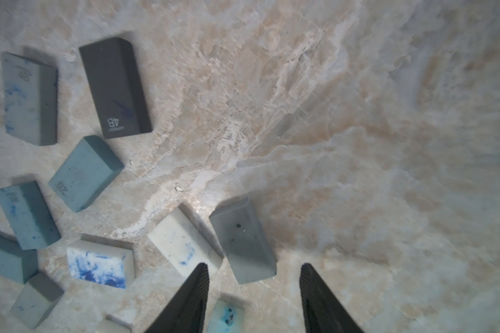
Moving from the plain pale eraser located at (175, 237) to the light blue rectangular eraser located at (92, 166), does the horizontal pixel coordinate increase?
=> no
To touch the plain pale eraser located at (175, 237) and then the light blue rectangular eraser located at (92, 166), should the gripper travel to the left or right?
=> left
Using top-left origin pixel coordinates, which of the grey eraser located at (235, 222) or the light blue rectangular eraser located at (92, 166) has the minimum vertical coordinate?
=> the light blue rectangular eraser
